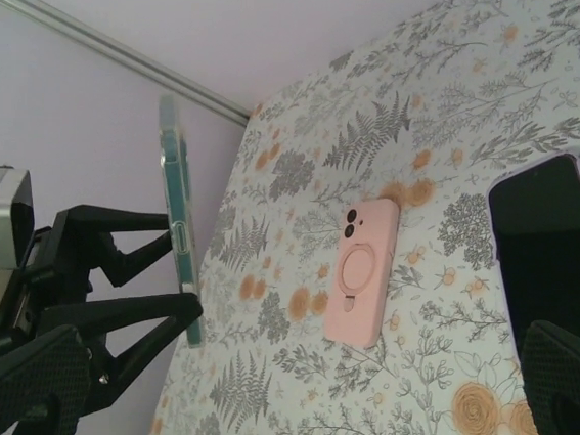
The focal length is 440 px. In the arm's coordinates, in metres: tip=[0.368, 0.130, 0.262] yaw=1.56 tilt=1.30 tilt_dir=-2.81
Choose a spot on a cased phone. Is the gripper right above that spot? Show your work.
Cased phone: pixel (179, 222)
Going straight down, the gripper lands: right of the image
Error right in the image: about -0.113 m
Error up in the image: about 0.101 m
Image right, in the arm's axes = (cos(yaw), sin(yaw)) = (cos(1.56), sin(1.56)) = (0.011, 1.000)
Image up, in the arm's axes = (-sin(yaw), cos(yaw)) = (-1.000, 0.011)
Move = error right * image right + error up * image up = -0.113 * (0.011, 1.000) + 0.101 * (-1.000, 0.011) = (-0.102, -0.112) m
New position = tip + move = (0.368, 0.130) + (-0.102, -0.112) = (0.266, 0.018) m
Distance to move = sqrt((-0.102)^2 + (-0.112)^2) = 0.151 m
Lined up (within 0.02 m)? 0.151 >= 0.02, so no
